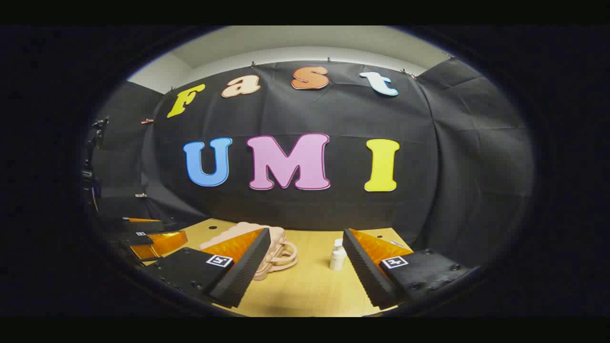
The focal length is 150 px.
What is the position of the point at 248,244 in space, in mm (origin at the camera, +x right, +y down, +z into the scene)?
(-48, 58, 104)

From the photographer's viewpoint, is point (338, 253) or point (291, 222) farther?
point (291, 222)

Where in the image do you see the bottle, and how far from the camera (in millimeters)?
[338, 255], 348 millimeters

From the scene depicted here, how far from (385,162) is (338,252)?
1.523 ft

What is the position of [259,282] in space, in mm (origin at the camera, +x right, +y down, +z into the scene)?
(-137, 333, 299)

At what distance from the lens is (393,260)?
0.063 meters

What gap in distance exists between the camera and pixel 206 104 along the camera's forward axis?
0.528 meters

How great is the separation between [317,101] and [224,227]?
0.828 m

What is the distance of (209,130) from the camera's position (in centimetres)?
58.4

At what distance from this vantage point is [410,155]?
0.534 metres

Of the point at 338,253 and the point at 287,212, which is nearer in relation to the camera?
the point at 338,253

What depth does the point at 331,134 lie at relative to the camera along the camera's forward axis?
0.540 meters

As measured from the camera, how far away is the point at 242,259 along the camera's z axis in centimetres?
7.7

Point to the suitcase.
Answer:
(274, 252)

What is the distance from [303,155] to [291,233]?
41.3 centimetres

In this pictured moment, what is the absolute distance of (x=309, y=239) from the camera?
0.598 metres

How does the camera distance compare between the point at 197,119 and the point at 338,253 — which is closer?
the point at 338,253

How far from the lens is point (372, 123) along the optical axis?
0.504m

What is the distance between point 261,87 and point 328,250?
0.861m
